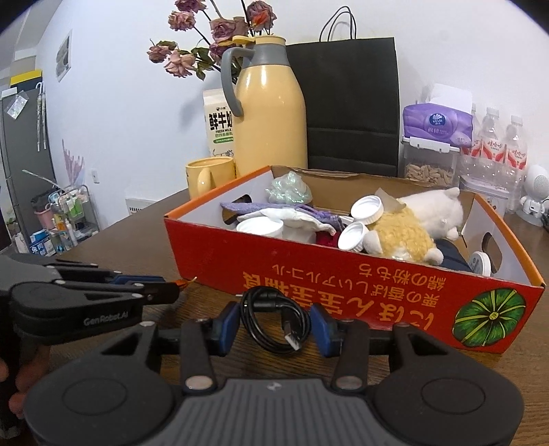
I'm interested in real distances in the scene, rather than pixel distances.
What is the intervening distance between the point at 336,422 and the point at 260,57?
1.566ft

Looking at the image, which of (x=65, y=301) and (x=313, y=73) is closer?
(x=65, y=301)

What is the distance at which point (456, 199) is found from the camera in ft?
0.663

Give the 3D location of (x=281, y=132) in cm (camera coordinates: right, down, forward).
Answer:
(1.0, -19.4, 40.1)

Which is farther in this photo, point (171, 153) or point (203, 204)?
point (171, 153)

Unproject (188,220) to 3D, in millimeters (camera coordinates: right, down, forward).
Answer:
(-89, -28, 250)

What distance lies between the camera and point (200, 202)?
0.875ft

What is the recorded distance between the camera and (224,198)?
0.993ft

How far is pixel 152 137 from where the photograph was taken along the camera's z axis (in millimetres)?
886

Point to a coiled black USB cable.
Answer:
[273, 323]

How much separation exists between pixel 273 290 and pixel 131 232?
1.112 feet

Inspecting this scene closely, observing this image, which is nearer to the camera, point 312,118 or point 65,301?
point 65,301

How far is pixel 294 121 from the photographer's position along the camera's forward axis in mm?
402

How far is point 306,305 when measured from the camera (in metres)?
0.195

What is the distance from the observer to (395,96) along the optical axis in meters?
0.371

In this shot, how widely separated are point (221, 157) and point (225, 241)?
1.172ft

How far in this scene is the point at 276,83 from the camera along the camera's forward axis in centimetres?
36.5

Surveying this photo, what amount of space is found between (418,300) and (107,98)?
1.456m
